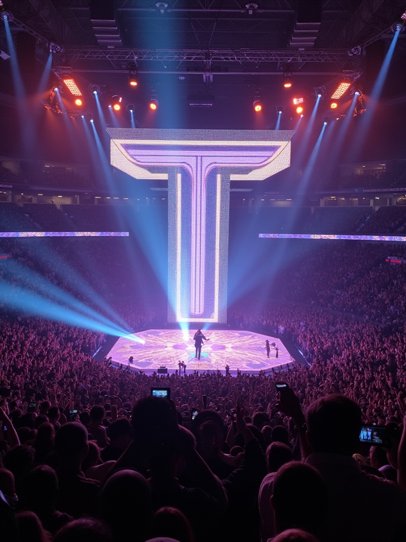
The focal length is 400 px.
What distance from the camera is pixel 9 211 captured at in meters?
30.6

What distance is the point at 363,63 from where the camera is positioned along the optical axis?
2134 cm

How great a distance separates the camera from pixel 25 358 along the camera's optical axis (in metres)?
14.4

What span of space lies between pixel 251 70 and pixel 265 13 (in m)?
2.42

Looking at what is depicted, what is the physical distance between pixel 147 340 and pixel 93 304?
6.14 metres

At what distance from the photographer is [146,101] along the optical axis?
2108 cm

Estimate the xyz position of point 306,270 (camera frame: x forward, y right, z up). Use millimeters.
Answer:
(34000, 8786, 67)

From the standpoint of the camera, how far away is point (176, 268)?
22.6m

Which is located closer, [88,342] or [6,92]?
[88,342]

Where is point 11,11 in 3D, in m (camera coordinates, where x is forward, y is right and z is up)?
(14.22, -6.79, 9.20)

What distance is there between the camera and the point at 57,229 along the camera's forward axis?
33.1 meters

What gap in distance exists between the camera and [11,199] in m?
35.4

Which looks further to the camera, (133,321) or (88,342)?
(133,321)

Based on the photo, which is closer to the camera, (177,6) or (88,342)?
(177,6)

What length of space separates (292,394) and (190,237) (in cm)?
1956

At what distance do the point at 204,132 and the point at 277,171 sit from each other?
4.45 meters

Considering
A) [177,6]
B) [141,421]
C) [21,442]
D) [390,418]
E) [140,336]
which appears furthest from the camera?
[140,336]

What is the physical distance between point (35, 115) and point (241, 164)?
71.3 ft

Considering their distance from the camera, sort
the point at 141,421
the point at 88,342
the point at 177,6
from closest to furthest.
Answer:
the point at 141,421, the point at 177,6, the point at 88,342

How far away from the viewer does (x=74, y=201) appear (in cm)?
4059

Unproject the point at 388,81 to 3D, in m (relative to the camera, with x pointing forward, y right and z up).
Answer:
(31.42, 14.56, 14.85)

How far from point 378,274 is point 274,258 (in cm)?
1105

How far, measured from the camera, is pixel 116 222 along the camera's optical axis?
38750mm
